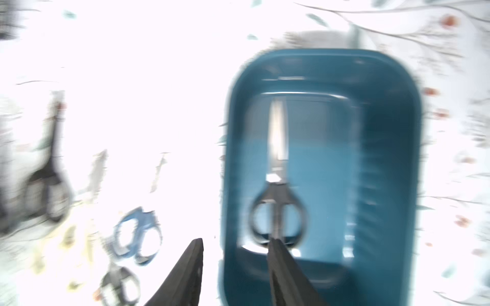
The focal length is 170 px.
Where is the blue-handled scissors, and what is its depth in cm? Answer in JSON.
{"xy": [145, 221], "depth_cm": 24.0}
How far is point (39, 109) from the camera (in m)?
0.257
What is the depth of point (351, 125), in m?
0.208
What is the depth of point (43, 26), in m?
0.254
